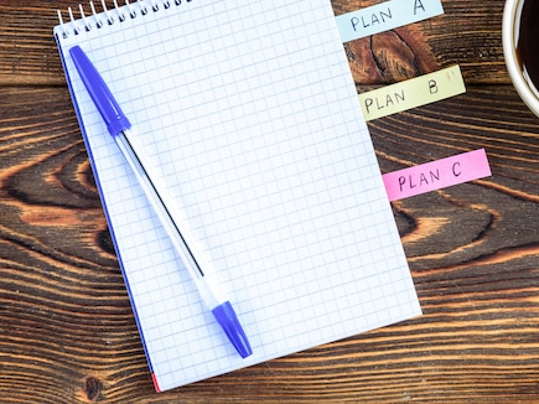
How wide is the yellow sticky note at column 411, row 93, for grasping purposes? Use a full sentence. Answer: To grasp the yellow sticky note at column 411, row 93, the gripper must open about 1.2 cm.
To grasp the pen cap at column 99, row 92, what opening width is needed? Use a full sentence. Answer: Width-wise, the pen cap at column 99, row 92 comes in at 0.8 cm.
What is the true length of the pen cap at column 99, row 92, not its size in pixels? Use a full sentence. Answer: In real life, the pen cap at column 99, row 92 is about 4.0 cm long.
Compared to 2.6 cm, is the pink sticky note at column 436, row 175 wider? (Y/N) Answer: N
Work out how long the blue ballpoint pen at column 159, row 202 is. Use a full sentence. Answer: Measured end to end, the blue ballpoint pen at column 159, row 202 is approximately 14.8 cm.
